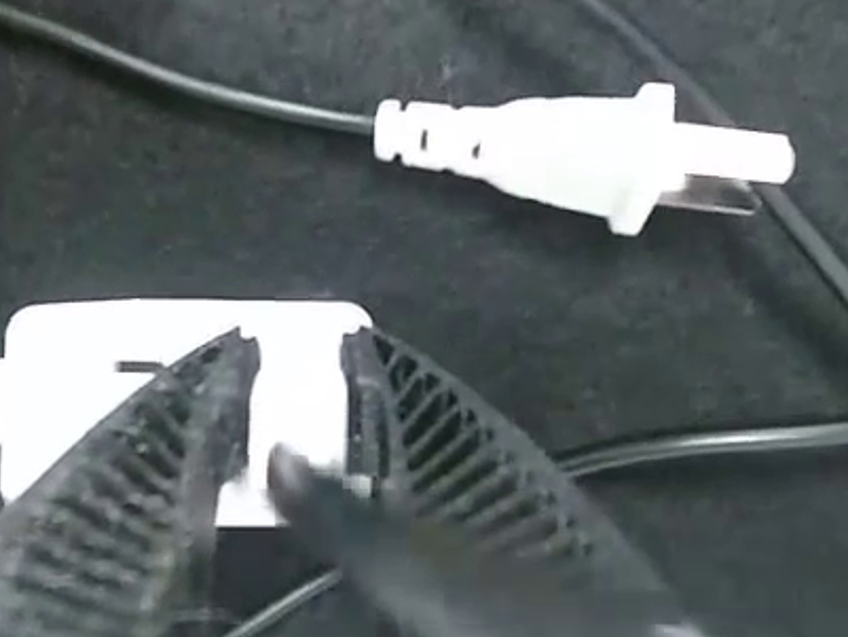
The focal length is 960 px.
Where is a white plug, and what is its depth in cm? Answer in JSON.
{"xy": [610, 157], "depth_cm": 12.1}
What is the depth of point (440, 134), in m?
0.129
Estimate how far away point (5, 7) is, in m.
0.137
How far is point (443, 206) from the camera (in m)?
0.139
